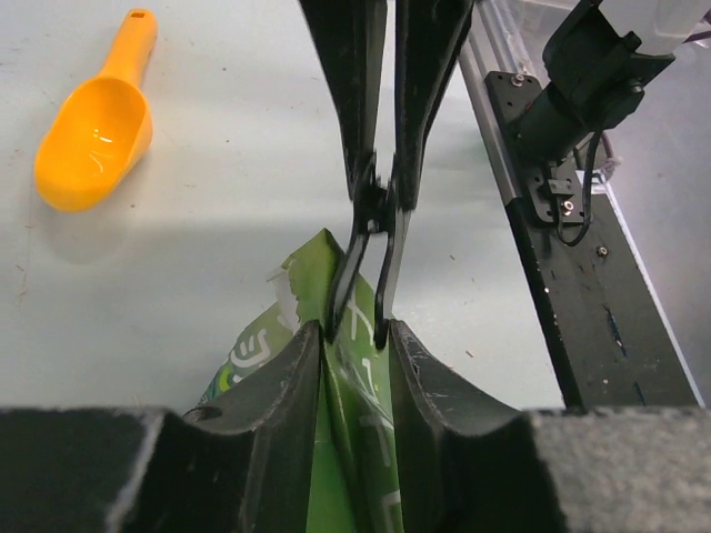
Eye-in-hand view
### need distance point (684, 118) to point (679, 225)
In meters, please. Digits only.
0.192

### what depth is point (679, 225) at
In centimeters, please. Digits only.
47.7

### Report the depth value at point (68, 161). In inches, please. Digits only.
11.9

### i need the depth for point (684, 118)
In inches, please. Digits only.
22.3

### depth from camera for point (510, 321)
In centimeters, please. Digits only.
37.6

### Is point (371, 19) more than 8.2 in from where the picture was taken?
no

